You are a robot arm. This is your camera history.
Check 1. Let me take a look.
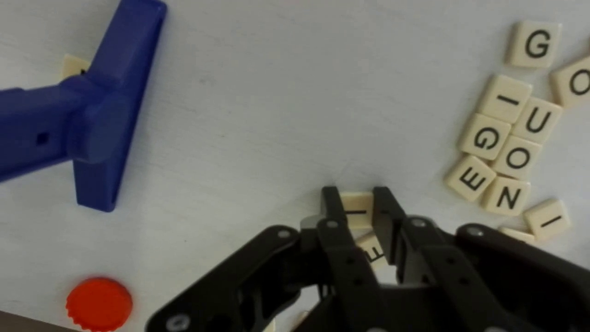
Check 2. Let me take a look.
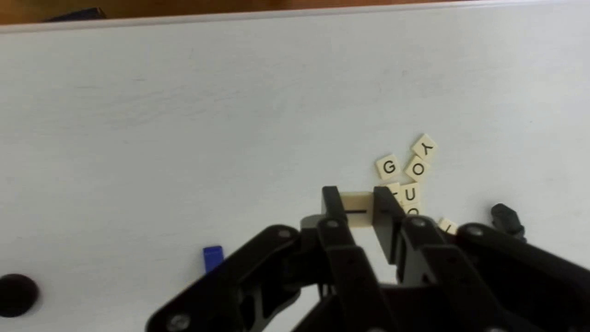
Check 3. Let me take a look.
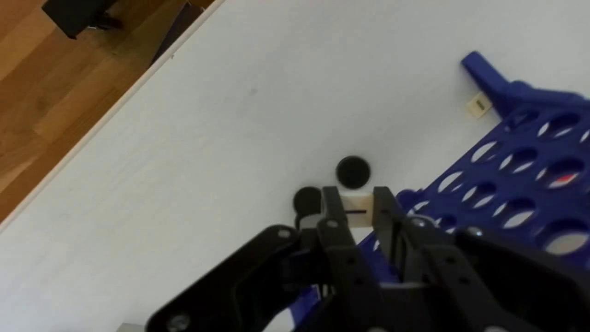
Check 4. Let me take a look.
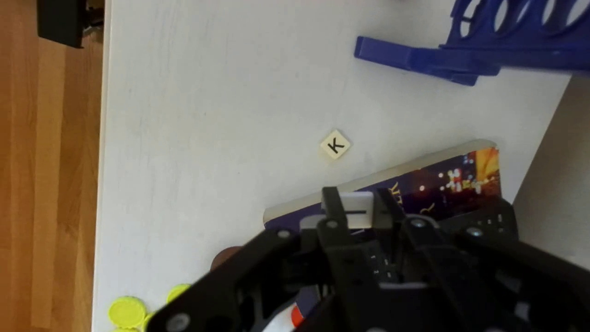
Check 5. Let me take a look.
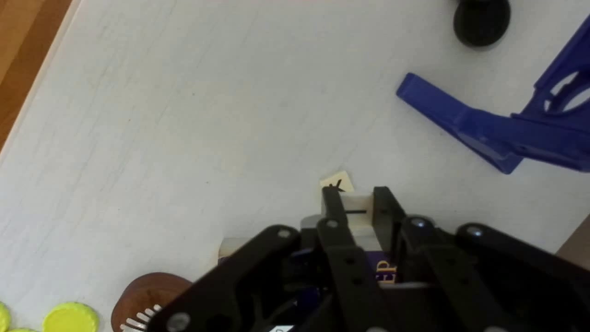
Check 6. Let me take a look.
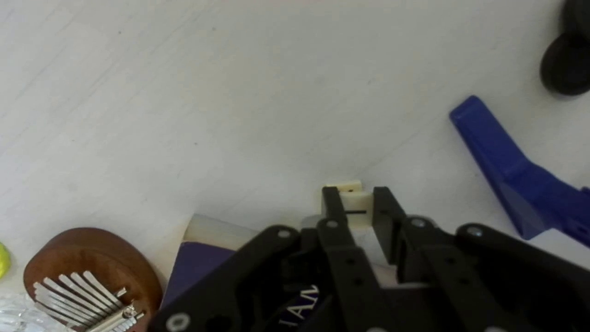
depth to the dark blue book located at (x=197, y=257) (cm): 14.9
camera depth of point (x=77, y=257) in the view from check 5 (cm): 21.2
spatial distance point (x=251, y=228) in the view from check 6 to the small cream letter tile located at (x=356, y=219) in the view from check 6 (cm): 5.7
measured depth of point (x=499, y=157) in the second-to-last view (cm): 18.5
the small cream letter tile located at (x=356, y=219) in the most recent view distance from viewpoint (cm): 17.5
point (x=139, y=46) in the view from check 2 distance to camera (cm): 24.3
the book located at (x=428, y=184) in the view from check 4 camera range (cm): 25.7
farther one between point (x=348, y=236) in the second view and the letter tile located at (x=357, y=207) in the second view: letter tile located at (x=357, y=207) in the second view
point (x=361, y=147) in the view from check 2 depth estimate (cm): 29.1
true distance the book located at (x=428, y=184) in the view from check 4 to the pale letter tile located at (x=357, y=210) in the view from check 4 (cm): 11.5
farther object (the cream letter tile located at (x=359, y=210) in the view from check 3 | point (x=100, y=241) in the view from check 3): point (x=100, y=241) in the view from check 3
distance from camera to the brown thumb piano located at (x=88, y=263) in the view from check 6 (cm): 16.3
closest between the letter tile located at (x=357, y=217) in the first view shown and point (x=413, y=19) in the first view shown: point (x=413, y=19) in the first view shown
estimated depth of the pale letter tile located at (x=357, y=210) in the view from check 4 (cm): 16.6
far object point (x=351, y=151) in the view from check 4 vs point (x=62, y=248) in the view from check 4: point (x=62, y=248) in the view from check 4
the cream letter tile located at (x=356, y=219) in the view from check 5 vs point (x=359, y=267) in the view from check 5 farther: cream letter tile located at (x=356, y=219) in the view from check 5
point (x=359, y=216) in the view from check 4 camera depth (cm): 16.7
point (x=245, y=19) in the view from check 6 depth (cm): 14.6
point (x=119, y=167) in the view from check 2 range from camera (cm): 25.4
